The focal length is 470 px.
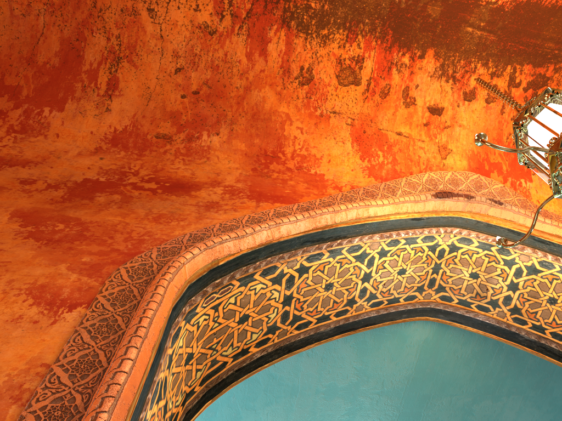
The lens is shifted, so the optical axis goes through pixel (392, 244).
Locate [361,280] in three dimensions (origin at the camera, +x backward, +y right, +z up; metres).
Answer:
(-3.64, -0.24, -0.29)

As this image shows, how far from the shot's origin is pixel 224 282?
263 cm

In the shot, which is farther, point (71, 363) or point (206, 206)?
point (206, 206)

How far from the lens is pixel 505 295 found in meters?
4.06

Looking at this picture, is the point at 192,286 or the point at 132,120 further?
the point at 132,120

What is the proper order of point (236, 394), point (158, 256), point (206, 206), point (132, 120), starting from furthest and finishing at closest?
point (236, 394) → point (132, 120) → point (206, 206) → point (158, 256)

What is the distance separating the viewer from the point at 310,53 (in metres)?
3.76

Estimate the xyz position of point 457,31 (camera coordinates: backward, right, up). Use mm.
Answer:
(-3860, 496, 1756)

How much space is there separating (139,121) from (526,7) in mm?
3066

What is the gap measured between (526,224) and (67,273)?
119 inches

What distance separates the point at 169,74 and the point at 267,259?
1.80 m

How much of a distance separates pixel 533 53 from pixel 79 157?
11.7 feet

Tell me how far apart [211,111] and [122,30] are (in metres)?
0.84

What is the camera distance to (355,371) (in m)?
4.58

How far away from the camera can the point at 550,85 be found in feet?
13.9

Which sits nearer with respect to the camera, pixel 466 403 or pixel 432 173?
pixel 432 173

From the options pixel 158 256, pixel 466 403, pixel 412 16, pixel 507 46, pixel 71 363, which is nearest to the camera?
pixel 71 363

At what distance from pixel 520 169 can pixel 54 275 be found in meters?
3.44

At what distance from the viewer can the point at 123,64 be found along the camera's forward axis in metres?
3.45

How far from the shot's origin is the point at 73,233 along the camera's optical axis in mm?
2387

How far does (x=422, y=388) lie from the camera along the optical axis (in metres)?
4.87

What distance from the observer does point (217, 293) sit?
2.62 m

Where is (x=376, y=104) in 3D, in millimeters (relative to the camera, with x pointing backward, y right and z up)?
(-3930, -163, 1174)
